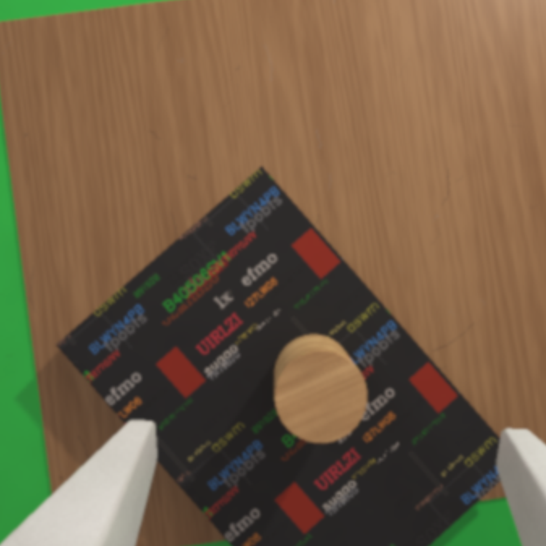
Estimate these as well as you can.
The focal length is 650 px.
Prompt: What distance separates the book @ 229,430 from the camera? Answer in a sentence.
Response: The book @ 229,430 appears at a camera distance of 12.3 inches.

Prompt: What's the range from the camera to the spot at pixel 498,381? Answer in a sentence.
Response: The spot at pixel 498,381 lies at roughly 13.1 inches from the camera.

Prompt: Under 4.3 inches from the camera, the cylinder @ 318,389? Reply YES or NO.
Response: NO

Prompt: How far is the spot at pixel 72,287 from me, looking through this camera? Answer in a sentence.
Response: The estimated depth of the spot at pixel 72,287 from the camera is 13.1 inches.

